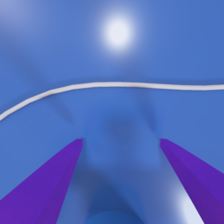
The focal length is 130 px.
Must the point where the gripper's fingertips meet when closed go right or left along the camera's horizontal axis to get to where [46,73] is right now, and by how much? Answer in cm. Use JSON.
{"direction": "left", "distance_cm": 7.4}

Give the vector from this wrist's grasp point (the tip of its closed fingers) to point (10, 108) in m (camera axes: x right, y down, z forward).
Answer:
(-0.118, -0.034, 0.008)

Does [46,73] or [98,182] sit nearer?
[46,73]

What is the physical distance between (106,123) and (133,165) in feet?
0.19

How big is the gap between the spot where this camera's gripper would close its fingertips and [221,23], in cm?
13.5

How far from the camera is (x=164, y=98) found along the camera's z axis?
0.13 m

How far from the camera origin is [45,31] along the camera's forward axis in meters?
0.12

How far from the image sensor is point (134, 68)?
0.411 feet

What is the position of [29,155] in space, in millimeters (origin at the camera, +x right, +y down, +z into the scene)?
(-96, 51, 155)

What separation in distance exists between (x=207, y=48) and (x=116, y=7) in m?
0.09

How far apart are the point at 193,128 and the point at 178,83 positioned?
0.05 m

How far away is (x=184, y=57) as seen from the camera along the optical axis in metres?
0.12

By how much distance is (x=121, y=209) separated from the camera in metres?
0.17

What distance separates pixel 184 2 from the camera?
0.11 meters

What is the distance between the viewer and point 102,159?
15.1 cm

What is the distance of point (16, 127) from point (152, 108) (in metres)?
0.15

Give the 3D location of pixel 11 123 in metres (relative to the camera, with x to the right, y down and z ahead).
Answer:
(-0.111, 0.013, 0.146)

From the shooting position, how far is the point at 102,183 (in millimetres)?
159

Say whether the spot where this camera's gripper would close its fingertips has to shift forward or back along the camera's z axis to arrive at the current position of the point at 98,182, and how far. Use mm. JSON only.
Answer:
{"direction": "forward", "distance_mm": 25}

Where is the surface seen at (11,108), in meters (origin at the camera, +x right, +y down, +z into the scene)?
(-0.104, -0.004, 0.138)

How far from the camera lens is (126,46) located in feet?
0.40

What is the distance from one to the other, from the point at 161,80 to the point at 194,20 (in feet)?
0.18

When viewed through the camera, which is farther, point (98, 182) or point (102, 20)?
point (98, 182)

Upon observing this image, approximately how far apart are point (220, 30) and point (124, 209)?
21.4 centimetres
